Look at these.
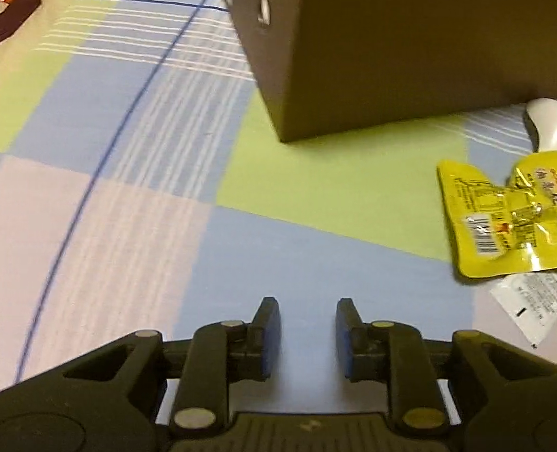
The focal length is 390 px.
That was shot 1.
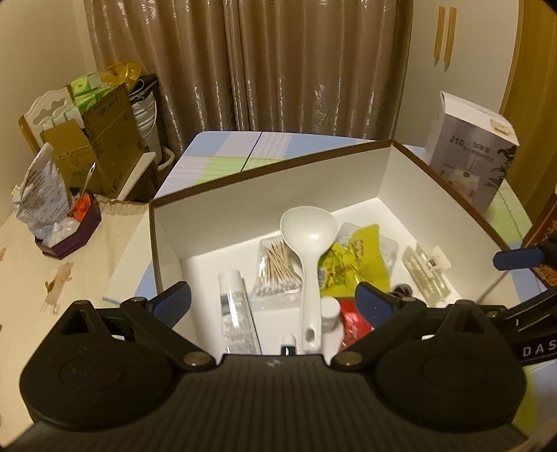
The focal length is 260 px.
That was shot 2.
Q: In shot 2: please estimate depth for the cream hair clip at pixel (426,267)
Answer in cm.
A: 30.0
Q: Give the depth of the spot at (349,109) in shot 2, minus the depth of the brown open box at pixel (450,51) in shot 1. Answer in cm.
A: 83.3
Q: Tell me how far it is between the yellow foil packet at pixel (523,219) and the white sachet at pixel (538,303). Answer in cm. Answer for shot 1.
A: 5.2
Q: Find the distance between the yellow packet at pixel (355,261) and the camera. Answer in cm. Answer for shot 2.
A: 27.4
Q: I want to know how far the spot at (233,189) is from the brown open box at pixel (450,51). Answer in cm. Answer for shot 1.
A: 14.6
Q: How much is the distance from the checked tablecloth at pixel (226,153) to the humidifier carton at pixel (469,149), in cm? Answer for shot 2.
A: 46.6
